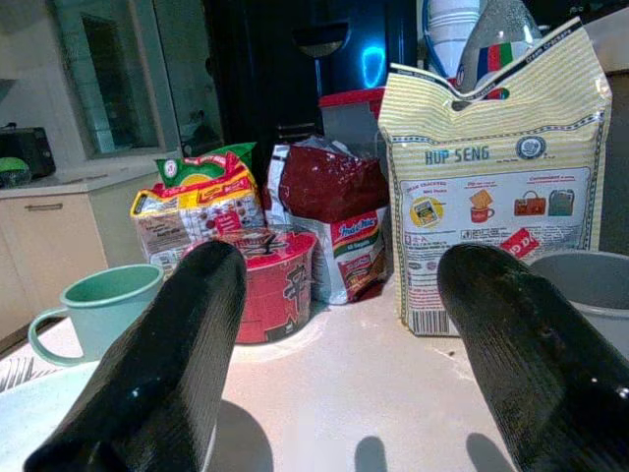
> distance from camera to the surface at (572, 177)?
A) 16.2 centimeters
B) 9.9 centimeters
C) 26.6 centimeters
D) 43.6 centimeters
C) 26.6 centimeters
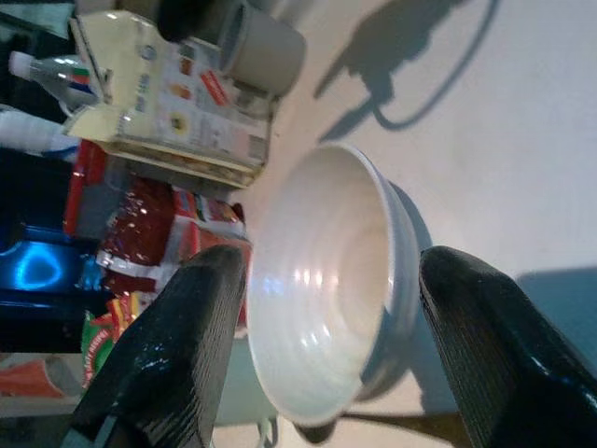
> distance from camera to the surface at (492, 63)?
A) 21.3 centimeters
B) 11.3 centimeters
A) 21.3 centimeters
